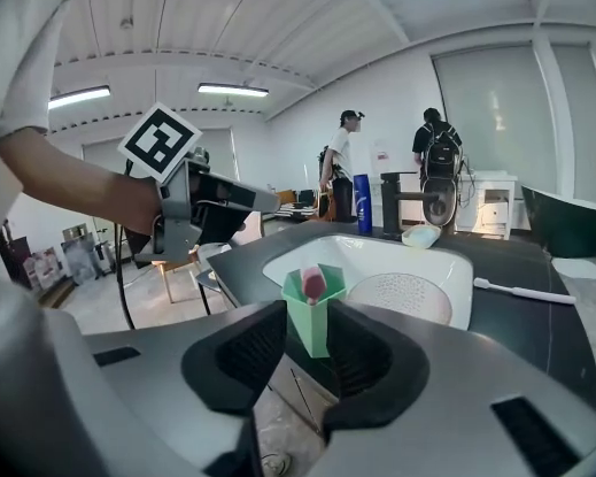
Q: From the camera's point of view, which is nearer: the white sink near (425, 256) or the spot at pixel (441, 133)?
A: The white sink near (425, 256)
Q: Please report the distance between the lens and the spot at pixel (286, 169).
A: 4.20 m
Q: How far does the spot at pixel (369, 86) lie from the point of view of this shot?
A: 2.03 m
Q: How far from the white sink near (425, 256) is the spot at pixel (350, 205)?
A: 1.57 m
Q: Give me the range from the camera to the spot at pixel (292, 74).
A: 2.24 m
